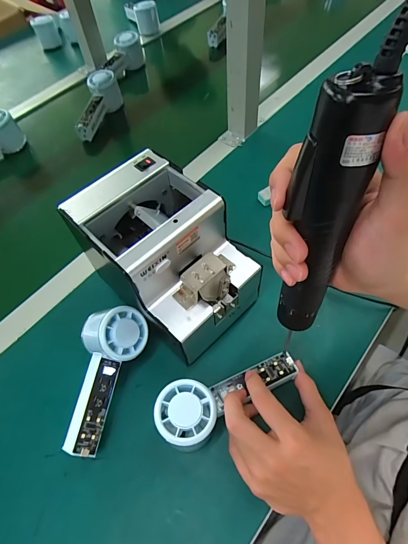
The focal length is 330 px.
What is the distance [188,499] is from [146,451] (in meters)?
0.062

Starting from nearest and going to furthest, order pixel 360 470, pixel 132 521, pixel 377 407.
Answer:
pixel 132 521 → pixel 360 470 → pixel 377 407

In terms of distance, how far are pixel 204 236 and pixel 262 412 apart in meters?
0.193

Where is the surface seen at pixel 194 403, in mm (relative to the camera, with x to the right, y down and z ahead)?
(-9, 123, 309)

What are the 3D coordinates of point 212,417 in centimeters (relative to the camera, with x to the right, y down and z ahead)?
(0.8, 13.6, 30.7)

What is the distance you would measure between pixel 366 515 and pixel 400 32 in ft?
1.133

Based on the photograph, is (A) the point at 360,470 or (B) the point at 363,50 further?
(B) the point at 363,50

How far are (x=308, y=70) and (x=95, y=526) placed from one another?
0.853 metres

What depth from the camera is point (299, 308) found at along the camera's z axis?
27.3cm

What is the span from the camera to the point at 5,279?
540 millimetres

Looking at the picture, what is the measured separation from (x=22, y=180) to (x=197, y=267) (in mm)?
515

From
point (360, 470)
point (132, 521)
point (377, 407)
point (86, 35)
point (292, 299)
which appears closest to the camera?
point (292, 299)

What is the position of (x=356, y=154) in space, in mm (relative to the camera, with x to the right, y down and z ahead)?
(77, -60, 167)

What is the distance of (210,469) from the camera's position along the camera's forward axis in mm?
333

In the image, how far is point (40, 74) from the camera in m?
0.804

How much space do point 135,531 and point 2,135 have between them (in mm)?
673

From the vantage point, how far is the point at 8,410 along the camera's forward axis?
1.251 ft

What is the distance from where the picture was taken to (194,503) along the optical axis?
1.058ft

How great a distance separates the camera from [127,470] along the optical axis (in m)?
0.339

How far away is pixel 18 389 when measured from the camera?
0.394 m

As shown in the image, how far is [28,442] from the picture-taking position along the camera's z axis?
1.183 ft

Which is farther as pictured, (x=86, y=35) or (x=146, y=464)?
(x=86, y=35)

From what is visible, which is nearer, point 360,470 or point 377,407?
point 360,470
